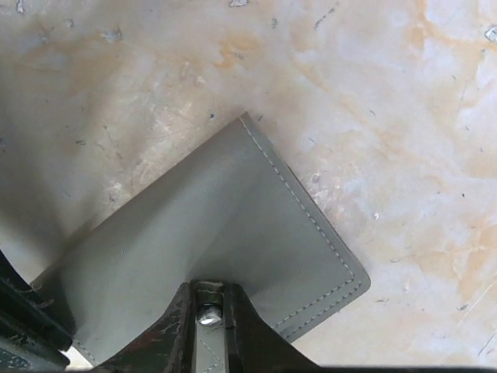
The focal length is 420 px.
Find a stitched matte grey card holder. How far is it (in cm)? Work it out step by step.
Position in the image: (227, 223)
Endpoints: (90, 360), (310, 198)
Span in pixels = √((310 - 90)² + (360 - 198)²) = 273 px
True span ≈ 10.7 cm
Distance = focal length × true span / span in pixels = 420 × 10.7 / 273 = 16.5 cm
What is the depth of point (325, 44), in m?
0.137
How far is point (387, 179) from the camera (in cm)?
15.1
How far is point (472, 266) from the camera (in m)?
0.162
